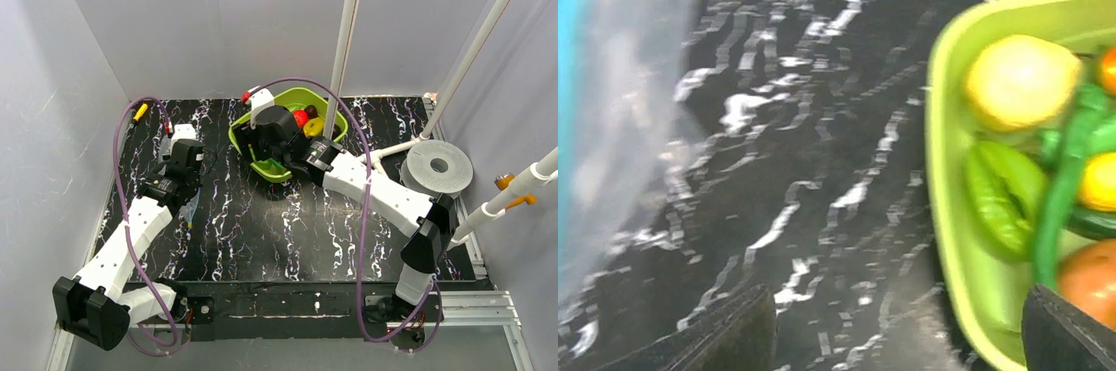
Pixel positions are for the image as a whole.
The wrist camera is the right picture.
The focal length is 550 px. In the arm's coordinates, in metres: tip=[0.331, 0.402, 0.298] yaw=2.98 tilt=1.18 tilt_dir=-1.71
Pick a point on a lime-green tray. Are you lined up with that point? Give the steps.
Lime-green tray: pixel (949, 206)
Where the gripper would land if lowered vertically: (912, 359)
Offset right in the picture: about 0.027 m
Offset up in the picture: about 0.095 m
Picture right, in the arm's axes = (cos(yaw), sin(yaw)) = (cos(2.98), sin(2.98)) = (-0.987, 0.161)
Picture up, in the arm's axes = (-sin(yaw), cos(yaw)) = (-0.161, -0.987)
Move = offset right * picture right + offset up * picture up = 0.027 * (-0.987, 0.161) + 0.095 * (-0.161, -0.987) = (-0.042, -0.089) m
New position = tip + move = (0.331, 0.402) + (-0.042, -0.089) = (0.289, 0.313) m
Distance to move = sqrt((-0.042)^2 + (-0.089)^2) = 0.098 m
Lined up (within 0.02 m)? 0.098 >= 0.02, so no
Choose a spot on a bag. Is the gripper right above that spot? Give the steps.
Bag: pixel (584, 131)
Where the gripper would land if lowered vertically: (912, 359)
Offset right in the picture: about -0.277 m
Offset up in the picture: about 0.189 m
Picture right, in the arm's axes = (cos(yaw), sin(yaw)) = (cos(2.98), sin(2.98)) = (-0.987, 0.161)
Picture up, in the arm's axes = (-sin(yaw), cos(yaw)) = (-0.161, -0.987)
Move = offset right * picture right + offset up * picture up = -0.277 * (-0.987, 0.161) + 0.189 * (-0.161, -0.987) = (0.243, -0.231) m
New position = tip + move = (0.331, 0.402) + (0.243, -0.231) = (0.574, 0.171) m
Distance to move = sqrt(0.243^2 + (-0.231)^2) = 0.335 m
Lined up (within 0.02 m)? 0.335 >= 0.02, so no
